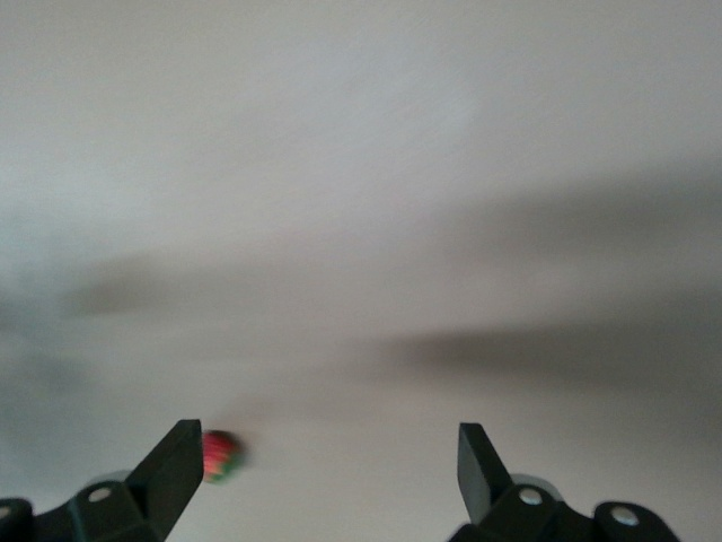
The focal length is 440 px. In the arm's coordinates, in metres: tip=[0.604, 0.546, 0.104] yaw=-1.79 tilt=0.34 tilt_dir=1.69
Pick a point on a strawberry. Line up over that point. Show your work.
Strawberry: pixel (220, 454)
Where the gripper would land: (401, 332)
Offset right in the image ≈ -0.135 m
Offset up in the image ≈ -0.109 m
Image right, in the arm's axes = (cos(yaw), sin(yaw)) = (cos(-1.79), sin(-1.79)) = (-0.217, -0.976)
Image up, in the arm's axes = (-sin(yaw), cos(yaw)) = (0.976, -0.217)
Move = offset right · image right + offset up · image up = -0.135 · (-0.217, -0.976) + (-0.109) · (0.976, -0.217) = (-0.077, 0.155) m
Goal = tip + move = (0.604, 0.546) + (-0.077, 0.155) = (0.527, 0.701) m
Length of the move = √((-0.077)² + 0.155²) = 0.173 m
Lined up already (within 0.02 m)? 0.173 ≥ 0.02, so no
